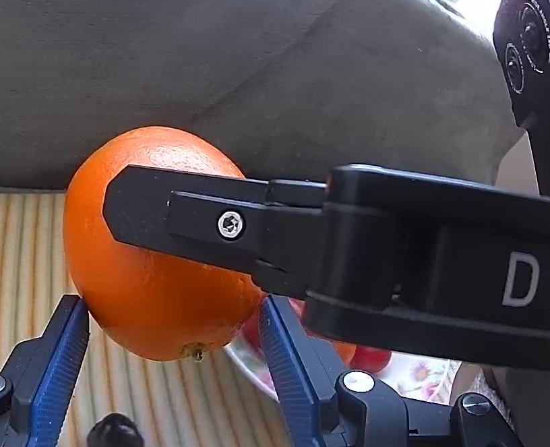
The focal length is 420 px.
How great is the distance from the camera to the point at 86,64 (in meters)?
0.18

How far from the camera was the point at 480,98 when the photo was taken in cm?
35.6

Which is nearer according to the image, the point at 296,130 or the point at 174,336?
the point at 174,336

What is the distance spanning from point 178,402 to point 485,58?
14.22 inches

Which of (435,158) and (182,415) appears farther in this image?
(435,158)

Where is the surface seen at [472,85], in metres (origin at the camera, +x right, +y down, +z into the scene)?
(0.189, -0.119, 0.338)

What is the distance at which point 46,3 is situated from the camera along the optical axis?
14.6 cm

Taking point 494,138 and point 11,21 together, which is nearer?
point 11,21

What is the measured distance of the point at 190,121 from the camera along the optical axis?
0.24m

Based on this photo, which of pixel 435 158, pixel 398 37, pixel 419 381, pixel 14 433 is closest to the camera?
pixel 14 433

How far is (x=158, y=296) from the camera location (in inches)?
3.60

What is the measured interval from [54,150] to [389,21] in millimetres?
234

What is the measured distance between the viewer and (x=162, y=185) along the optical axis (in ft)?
0.25

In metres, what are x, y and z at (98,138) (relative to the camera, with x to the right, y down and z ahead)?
(-0.100, -0.049, 0.218)

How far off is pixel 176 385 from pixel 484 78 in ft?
1.17

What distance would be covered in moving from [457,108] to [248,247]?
35.3cm

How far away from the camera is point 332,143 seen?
1.043ft

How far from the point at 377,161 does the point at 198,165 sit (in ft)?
0.91

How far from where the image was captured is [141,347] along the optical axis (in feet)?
0.33

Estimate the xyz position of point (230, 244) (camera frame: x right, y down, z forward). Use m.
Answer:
(-0.007, 0.003, 0.067)

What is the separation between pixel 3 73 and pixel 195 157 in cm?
13.5

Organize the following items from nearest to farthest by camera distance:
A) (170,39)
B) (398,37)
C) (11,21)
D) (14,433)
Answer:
(14,433)
(11,21)
(170,39)
(398,37)

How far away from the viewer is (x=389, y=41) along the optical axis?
0.27 metres
